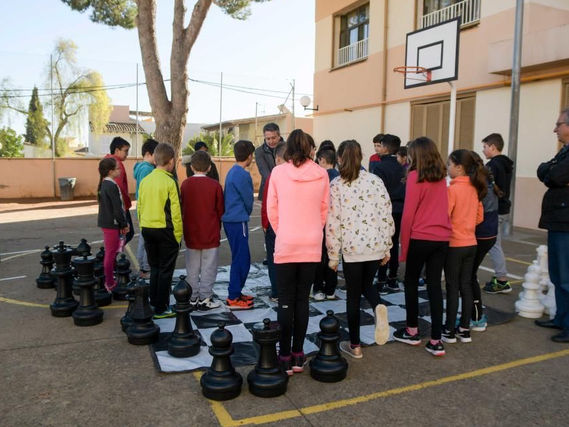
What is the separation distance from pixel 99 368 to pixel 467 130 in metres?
10.5

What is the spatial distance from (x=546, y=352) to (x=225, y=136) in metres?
22.7

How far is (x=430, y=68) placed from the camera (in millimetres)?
10170

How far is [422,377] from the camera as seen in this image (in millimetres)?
3381

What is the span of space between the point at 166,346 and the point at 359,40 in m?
14.3

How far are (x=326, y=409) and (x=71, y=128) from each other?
2359 centimetres

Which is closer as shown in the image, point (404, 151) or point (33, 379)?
point (33, 379)

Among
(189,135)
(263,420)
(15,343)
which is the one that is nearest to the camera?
(263,420)

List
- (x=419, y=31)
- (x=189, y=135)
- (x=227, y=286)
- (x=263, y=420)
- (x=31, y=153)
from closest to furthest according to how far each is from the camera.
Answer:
(x=263, y=420)
(x=227, y=286)
(x=419, y=31)
(x=31, y=153)
(x=189, y=135)

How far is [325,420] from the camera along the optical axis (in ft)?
9.28

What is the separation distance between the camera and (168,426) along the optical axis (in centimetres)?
277

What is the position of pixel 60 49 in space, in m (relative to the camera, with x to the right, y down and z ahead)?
(-11.54, -8.44, 24.51)

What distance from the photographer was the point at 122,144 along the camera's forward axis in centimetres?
606

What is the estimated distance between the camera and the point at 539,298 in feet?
15.5

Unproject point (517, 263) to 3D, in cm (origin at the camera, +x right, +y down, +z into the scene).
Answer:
(366, 78, 722)

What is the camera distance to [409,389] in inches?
126

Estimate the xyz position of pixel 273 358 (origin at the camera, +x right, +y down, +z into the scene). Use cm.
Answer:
(-7, 98, 317)

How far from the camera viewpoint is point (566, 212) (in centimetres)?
394

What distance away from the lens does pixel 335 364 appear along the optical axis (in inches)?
130

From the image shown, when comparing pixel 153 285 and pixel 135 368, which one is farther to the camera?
pixel 153 285

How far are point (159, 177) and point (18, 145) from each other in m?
18.4

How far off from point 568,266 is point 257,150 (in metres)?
3.52

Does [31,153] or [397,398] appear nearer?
[397,398]
